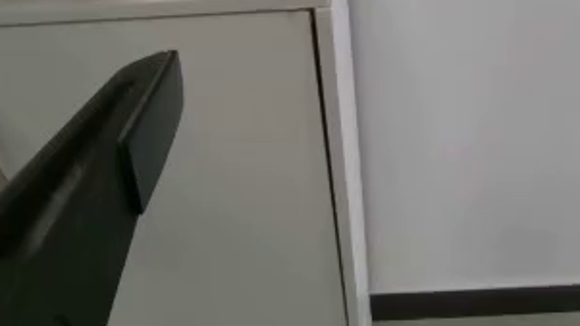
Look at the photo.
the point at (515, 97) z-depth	31.7 inches.
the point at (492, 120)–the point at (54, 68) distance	23.2 inches.
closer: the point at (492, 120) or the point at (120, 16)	The point at (120, 16).
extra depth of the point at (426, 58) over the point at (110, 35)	13.7 inches.
